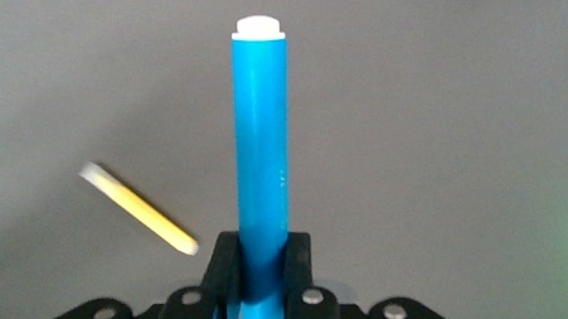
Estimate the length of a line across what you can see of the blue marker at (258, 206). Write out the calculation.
Physical size ≈ 1.4 cm
Opposite edges: (238, 206), (287, 206)
Size in the image = 287 - 238 = 49 px
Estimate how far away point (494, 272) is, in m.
0.565
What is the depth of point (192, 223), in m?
0.489
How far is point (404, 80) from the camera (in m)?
0.440
